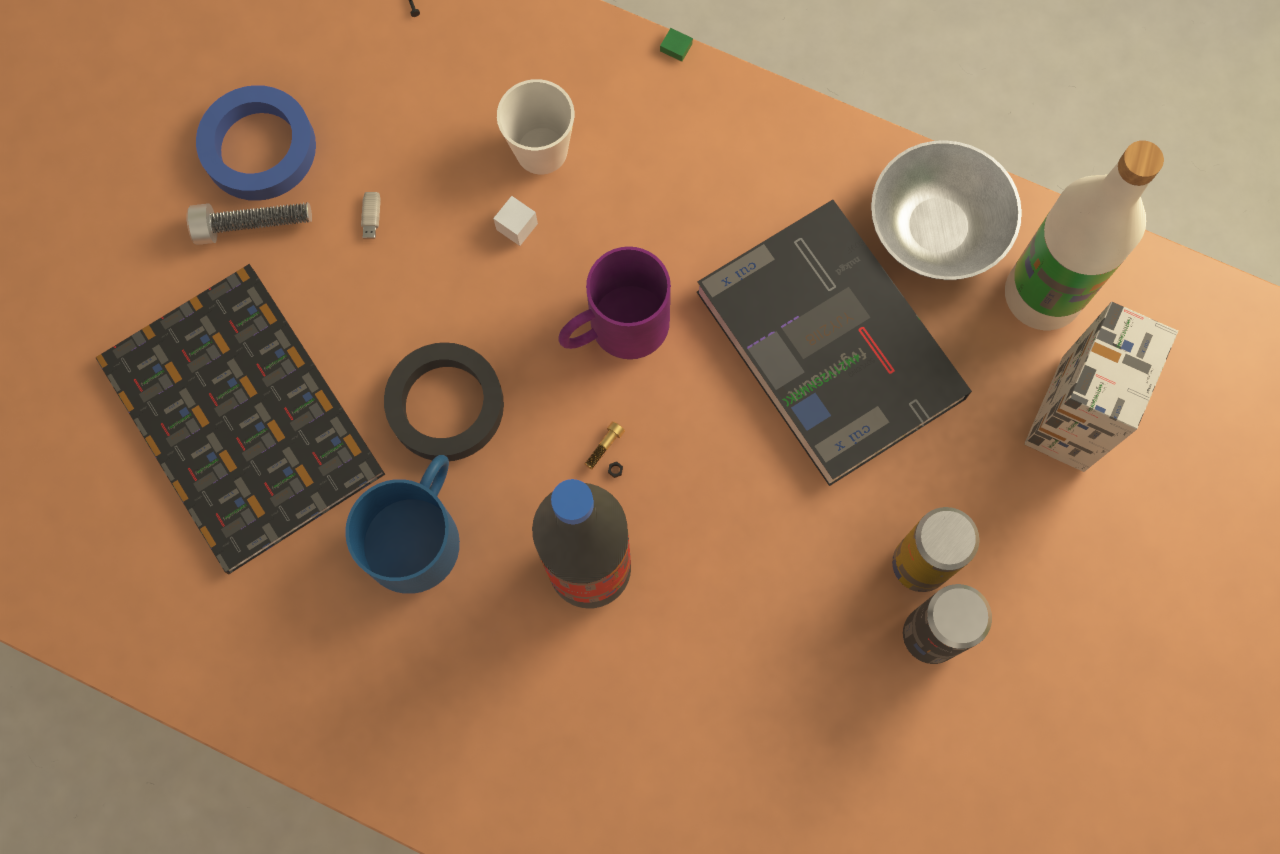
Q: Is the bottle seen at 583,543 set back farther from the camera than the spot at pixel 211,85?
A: no
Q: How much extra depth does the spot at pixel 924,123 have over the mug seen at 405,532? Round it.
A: ~98 centimeters
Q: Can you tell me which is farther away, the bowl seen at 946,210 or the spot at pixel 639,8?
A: the spot at pixel 639,8
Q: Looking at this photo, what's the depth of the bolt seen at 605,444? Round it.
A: ~138 centimeters
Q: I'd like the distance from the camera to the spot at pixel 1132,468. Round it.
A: ~138 centimeters
